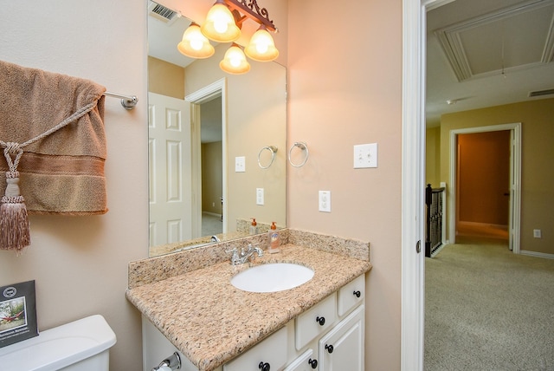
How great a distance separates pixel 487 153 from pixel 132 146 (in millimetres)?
7532

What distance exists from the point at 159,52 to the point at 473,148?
24.2 feet

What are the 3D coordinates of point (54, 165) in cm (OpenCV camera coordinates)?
(-69, -6, 75)

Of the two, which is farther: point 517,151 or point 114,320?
point 517,151

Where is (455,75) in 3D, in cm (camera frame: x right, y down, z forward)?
(217, -133, 295)

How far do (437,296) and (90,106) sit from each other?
3222mm

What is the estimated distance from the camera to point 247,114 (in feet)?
4.91

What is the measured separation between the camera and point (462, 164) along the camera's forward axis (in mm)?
6203

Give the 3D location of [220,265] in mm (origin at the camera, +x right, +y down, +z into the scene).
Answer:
(-274, 387, 1172)

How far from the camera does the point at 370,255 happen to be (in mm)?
1241

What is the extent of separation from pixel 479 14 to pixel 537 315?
8.51ft

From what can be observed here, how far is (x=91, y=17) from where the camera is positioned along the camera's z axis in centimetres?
86

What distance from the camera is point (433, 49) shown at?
2.38 m

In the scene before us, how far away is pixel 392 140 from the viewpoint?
1.17 m

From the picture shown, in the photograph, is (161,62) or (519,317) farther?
(519,317)

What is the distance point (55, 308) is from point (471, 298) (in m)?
3.28

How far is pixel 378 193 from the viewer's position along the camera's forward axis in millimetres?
1215

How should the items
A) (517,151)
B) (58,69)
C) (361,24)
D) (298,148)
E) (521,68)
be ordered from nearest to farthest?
(58,69) → (361,24) → (298,148) → (521,68) → (517,151)

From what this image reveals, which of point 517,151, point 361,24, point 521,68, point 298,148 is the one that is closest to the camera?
point 361,24

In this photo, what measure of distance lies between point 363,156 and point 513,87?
12.0 feet

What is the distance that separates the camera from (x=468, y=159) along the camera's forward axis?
20.1ft

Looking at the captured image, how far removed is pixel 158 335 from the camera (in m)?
0.84

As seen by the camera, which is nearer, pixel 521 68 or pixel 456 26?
pixel 456 26
